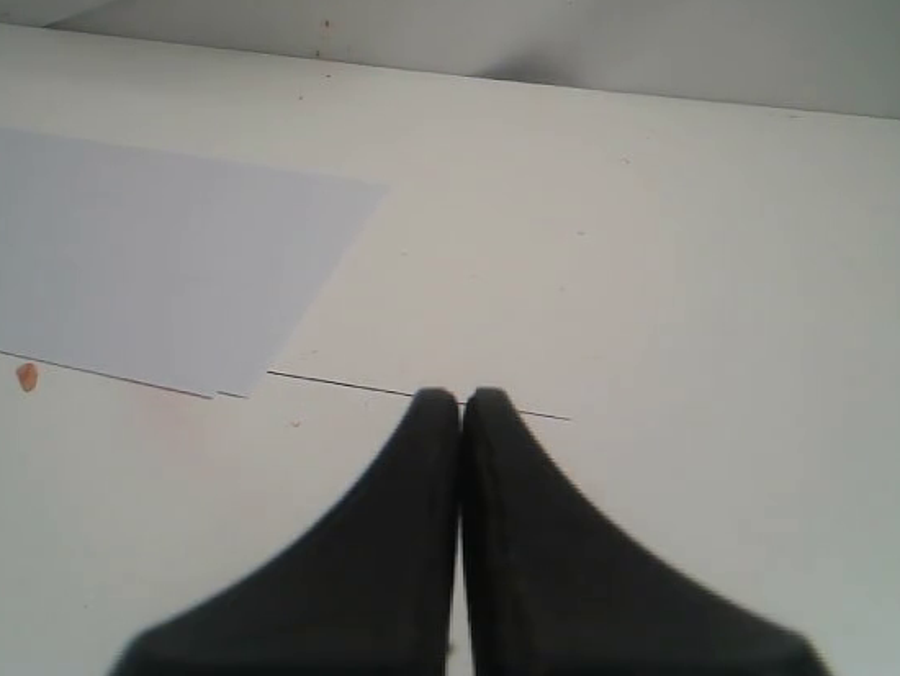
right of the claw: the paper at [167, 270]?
No
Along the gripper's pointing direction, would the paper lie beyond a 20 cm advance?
Yes
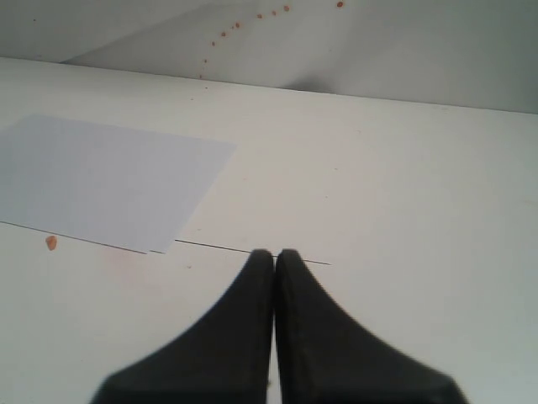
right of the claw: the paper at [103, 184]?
No
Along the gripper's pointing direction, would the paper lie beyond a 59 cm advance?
No
